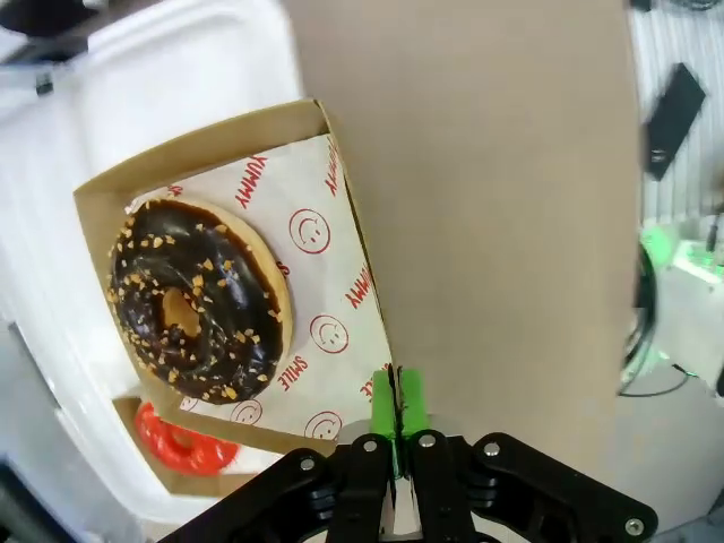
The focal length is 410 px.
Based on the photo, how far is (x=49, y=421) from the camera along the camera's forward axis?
316 mm

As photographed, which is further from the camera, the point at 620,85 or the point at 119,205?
the point at 620,85

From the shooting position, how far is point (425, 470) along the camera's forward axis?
92 mm

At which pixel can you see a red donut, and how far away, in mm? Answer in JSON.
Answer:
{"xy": [180, 442], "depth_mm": 307}

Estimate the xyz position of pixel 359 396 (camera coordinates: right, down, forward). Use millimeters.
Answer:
(-1, 52, 174)

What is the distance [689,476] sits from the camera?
0.967m

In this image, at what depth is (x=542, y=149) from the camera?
25.5cm

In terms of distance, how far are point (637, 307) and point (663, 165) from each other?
179 mm

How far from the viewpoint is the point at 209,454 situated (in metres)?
0.308

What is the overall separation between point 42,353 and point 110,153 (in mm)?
213

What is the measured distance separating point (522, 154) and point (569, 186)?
0.046m

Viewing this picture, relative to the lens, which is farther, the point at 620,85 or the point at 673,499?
the point at 673,499

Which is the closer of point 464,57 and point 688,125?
point 464,57

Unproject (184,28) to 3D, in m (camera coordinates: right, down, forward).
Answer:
(-0.106, -0.149, 0.199)

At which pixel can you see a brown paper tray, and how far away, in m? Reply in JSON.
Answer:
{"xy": [339, 204], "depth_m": 0.149}

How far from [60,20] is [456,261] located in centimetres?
31.1

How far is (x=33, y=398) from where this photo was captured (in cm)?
30.7

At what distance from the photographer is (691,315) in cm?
37.5

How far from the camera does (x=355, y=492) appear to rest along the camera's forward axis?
8.8cm
